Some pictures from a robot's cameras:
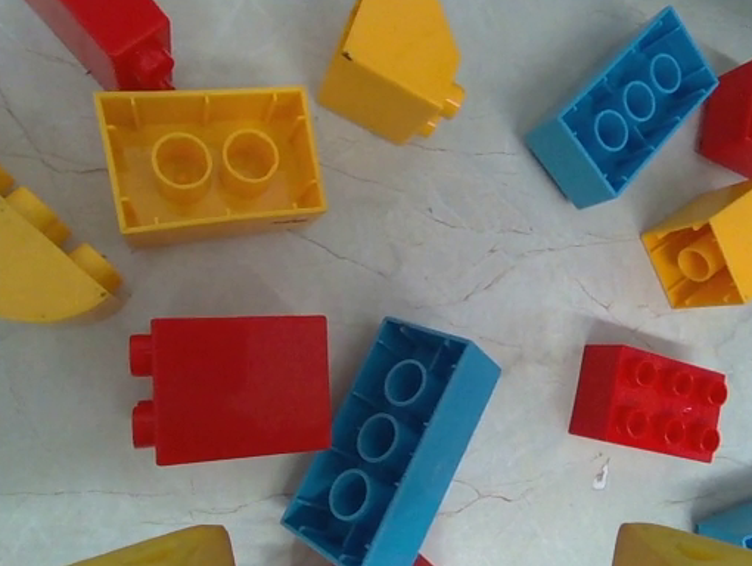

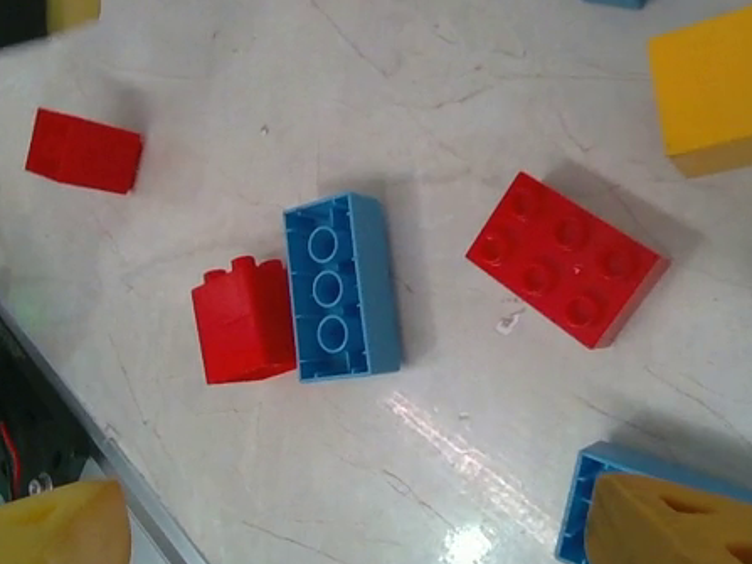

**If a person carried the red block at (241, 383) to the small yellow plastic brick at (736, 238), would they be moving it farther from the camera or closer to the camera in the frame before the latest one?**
Farther

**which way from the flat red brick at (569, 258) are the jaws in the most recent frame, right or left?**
Left

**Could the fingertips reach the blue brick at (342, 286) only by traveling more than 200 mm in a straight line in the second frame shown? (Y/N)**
N

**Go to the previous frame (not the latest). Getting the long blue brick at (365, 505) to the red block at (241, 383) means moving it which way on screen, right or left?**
Left

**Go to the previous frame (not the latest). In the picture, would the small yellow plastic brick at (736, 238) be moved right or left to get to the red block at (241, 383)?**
Left

